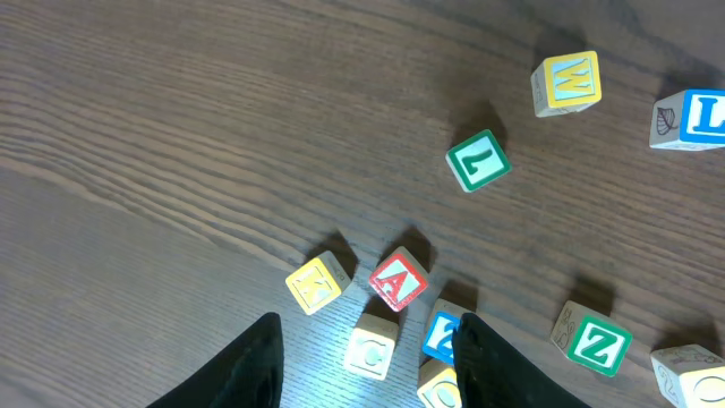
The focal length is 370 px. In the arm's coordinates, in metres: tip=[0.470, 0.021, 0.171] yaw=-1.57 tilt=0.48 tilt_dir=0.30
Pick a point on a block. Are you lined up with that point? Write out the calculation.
Block: at (593, 340)
Going straight down, the gripper lands at: (397, 256)
Gap right in the image ≈ 0.119 m
Gap up in the image ≈ -0.047 m
Image right, in the arm's axes = (cos(yaw), sin(yaw)) = (cos(-1.57), sin(-1.57)) = (0.001, -1.000)
Image up, in the arm's axes = (-sin(yaw), cos(yaw)) = (1.000, 0.001)
Move = gap right · image right + gap up · image up = 0.119 · (0.001, -1.000) + (-0.047) · (1.000, 0.001) = (-0.047, -0.119) m
New position = tip + move = (0.470, 0.021) + (-0.047, -0.119) = (0.423, -0.098) m
Length of the move = √((-0.047)² + (-0.119)²) = 0.128 m
Lined up (within 0.02 m)? 0.128 ≥ 0.02, so no
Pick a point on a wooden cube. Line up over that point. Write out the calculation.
Wooden cube: at (370, 346)
Going straight down, the gripper lands at: (397, 256)
Gap right in the image ≈ -0.017 m
Gap up in the image ≈ -0.060 m
Image right, in the arm's axes = (cos(yaw), sin(yaw)) = (cos(-1.57), sin(-1.57)) = (0.001, -1.000)
Image up, in the arm's axes = (-sin(yaw), cos(yaw)) = (1.000, 0.001)
Move = gap right · image right + gap up · image up = -0.017 · (0.001, -1.000) + (-0.060) · (1.000, 0.001) = (-0.060, 0.017) m
New position = tip + move = (0.470, 0.021) + (-0.060, 0.017) = (0.410, 0.038) m
Length of the move = √((-0.060)² + 0.017²) = 0.062 m
Lined up to begin with (within 0.02 m)? 0.062 ≥ 0.02, so no
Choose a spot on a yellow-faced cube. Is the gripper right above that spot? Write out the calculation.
Yellow-faced cube: at (318, 282)
Going straight down, the gripper lands at: (397, 256)
Gap right in the image ≈ -0.053 m
Gap up in the image ≈ -0.020 m
Image right, in the arm's axes = (cos(yaw), sin(yaw)) = (cos(-1.57), sin(-1.57)) = (0.001, -1.000)
Image up, in the arm's axes = (-sin(yaw), cos(yaw)) = (1.000, 0.001)
Move = gap right · image right + gap up · image up = -0.053 · (0.001, -1.000) + (-0.020) · (1.000, 0.001) = (-0.020, 0.053) m
New position = tip + move = (0.470, 0.021) + (-0.020, 0.053) = (0.450, 0.074) m
Length of the move = √((-0.020)² + 0.053²) = 0.057 m
Lined up (within 0.02 m)? 0.057 ≥ 0.02, so no
